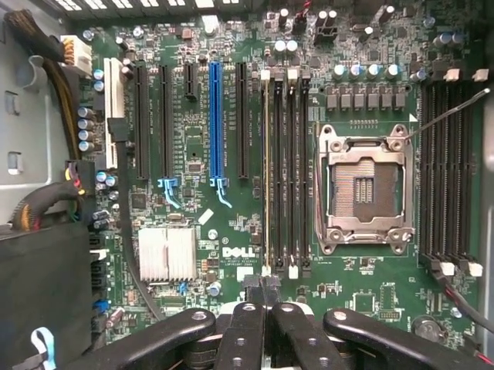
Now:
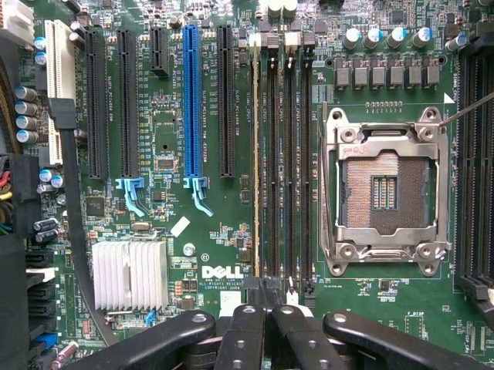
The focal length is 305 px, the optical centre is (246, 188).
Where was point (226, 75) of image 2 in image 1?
[242, 99]
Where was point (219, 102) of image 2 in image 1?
[237, 120]
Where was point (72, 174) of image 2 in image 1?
[123, 176]
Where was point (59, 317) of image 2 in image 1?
[109, 289]
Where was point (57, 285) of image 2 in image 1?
[108, 263]
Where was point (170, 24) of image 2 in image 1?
[199, 59]
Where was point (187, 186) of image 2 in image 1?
[213, 184]
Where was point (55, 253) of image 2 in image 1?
[107, 237]
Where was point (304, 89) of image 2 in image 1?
[302, 110]
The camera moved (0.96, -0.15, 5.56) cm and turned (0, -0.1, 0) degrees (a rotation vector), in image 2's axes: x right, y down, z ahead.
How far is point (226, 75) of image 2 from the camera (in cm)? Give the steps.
Match in image 1: (242, 99)
Lens distortion: small
Without the rotation = (242, 99) rotated by (0, 0.1, 0) degrees = (243, 99)
Disparity in y = 99 - 75 = 24 px
Pixels from centre = 99 - 188 = -89 px
Depth = (focal length × move down - pixels from centre × move ahead) / disparity = (305 × (-0.15) - (-89) × 5.56) / 24 = (-45.75 - (-494.84)) / 24 = 449.09 / 24 = 18.7 cm
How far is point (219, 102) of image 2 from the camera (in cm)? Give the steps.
Match in image 1: (237, 120)
Lens distortion: small
Without the rotation = (237, 120) rotated by (0, 0.1, 0) degrees = (238, 120)
Disparity in x = 238 - 219 = 19 px
Pixels from centre = 238 - 246 = -8 px
Depth = (focal length × move right - pixels from centre × move ahead) / disparity = (305 × 0.96 - (-8) × 5.56) / 19 = (292.8 - (-44.48)) / 19 = 337.28 / 19 = 17.8 cm
